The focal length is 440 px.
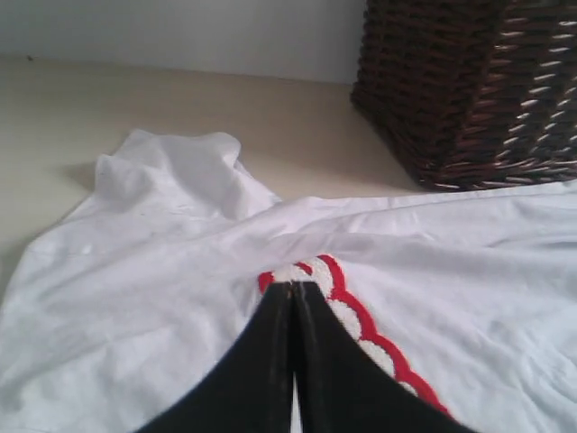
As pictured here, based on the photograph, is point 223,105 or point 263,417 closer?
point 263,417

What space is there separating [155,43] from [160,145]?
0.21 m

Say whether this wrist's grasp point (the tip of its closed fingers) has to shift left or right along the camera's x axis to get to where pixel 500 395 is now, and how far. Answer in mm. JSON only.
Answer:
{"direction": "right", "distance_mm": 133}

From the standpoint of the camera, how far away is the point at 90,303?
0.31m

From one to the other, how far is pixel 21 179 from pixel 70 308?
0.552 feet

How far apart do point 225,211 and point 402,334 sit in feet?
0.60

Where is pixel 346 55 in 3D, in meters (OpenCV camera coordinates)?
(0.088, -0.207, 0.653)

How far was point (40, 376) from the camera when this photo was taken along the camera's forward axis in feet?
0.86

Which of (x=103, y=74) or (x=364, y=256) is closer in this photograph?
(x=364, y=256)

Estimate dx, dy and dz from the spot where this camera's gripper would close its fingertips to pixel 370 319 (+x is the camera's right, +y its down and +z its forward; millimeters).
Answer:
(58, 56, 197)

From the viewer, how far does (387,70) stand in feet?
1.69

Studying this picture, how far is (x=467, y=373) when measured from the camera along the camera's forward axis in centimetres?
28.9

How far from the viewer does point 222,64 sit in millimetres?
645

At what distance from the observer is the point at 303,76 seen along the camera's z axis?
668 millimetres

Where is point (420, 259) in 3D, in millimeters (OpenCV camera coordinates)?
(109, 51, 362)

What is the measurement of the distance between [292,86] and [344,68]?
0.09 metres

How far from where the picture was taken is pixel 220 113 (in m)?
0.56

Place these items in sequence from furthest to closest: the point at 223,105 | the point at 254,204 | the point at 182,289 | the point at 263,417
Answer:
the point at 223,105 > the point at 254,204 > the point at 182,289 > the point at 263,417

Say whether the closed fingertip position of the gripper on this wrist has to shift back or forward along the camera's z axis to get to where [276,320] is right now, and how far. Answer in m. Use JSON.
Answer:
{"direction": "back", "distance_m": 0.026}

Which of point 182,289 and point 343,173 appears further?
point 343,173

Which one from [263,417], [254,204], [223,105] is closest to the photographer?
[263,417]

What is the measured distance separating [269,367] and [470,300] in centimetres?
29.4

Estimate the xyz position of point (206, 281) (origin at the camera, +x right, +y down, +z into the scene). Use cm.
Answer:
(-6.1, 6.4, 33.5)

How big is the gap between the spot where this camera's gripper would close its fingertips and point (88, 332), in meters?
0.22

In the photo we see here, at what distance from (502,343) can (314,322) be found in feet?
0.89

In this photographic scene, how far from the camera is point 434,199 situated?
0.46 m

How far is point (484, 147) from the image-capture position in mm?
441
